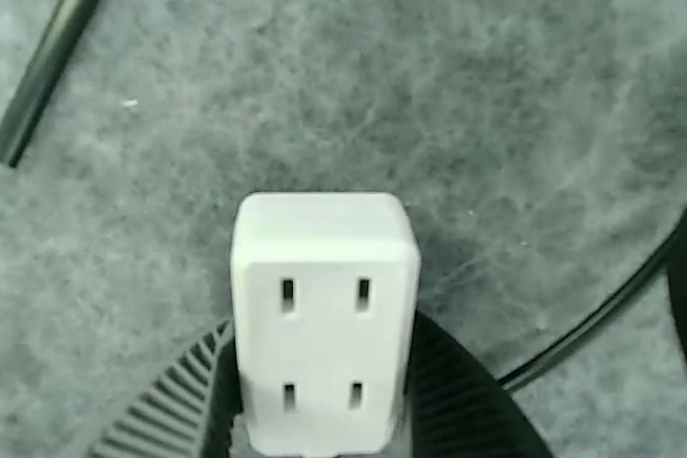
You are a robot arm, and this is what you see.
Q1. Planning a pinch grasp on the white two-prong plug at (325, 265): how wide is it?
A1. Approx. 2.9 cm.

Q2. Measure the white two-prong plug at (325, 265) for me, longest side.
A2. Approx. 5.0 cm.

